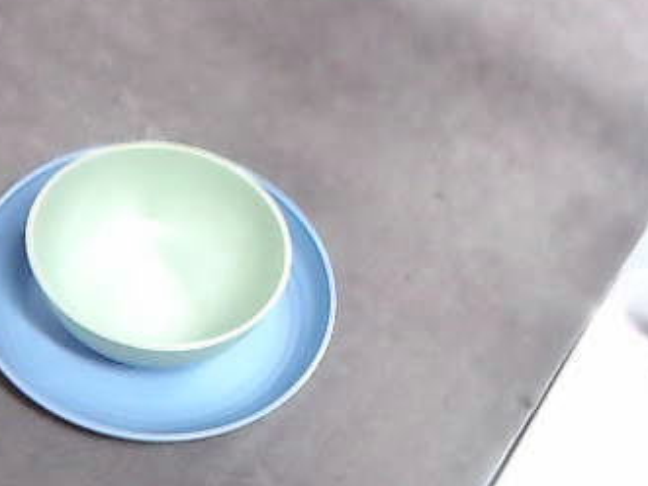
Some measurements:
| sensor-to-pixel (388, 353) distance | 52.7 centimetres. |
| the bowl @ (157, 247) z distance from camera | 52.2 centimetres. |
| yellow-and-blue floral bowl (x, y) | No yellow-and-blue floral bowl in this image. |
| yellow-brown fruit visible | No. |
| pixel (169, 44)–pixel (284, 308) distance | 24.6 centimetres. |
